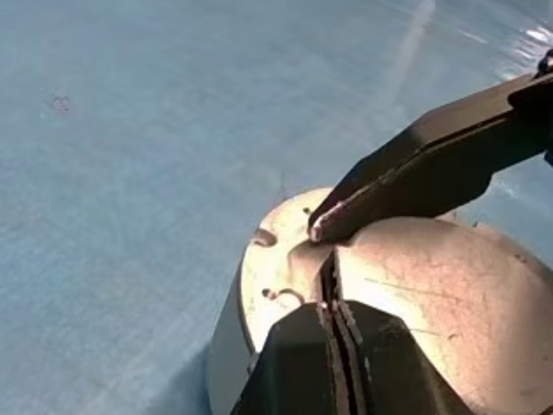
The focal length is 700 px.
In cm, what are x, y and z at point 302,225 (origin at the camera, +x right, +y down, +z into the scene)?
(0.6, 0.4, 15.5)

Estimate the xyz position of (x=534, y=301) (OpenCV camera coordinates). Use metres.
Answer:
(0.055, 0.020, 0.148)

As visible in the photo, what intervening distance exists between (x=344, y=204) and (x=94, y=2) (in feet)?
0.680

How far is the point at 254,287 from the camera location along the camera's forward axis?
0.138 metres

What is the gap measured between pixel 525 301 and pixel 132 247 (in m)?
0.101

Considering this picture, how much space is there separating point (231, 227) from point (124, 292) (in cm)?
4.8

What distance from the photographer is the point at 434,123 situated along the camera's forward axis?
0.154 metres

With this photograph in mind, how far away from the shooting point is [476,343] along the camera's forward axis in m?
0.134

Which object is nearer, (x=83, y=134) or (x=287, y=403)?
(x=287, y=403)

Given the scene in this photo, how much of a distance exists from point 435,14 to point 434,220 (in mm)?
358

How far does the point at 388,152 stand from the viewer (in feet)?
0.499

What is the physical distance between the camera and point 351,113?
12.22 inches

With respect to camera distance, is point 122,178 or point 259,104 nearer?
point 122,178

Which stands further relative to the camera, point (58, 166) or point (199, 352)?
point (58, 166)

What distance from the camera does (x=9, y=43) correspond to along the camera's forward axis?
255mm

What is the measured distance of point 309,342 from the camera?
0.079m

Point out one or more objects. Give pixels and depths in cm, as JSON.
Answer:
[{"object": "motor housing", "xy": [444, 333], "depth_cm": 13.4}]

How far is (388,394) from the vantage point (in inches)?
2.81
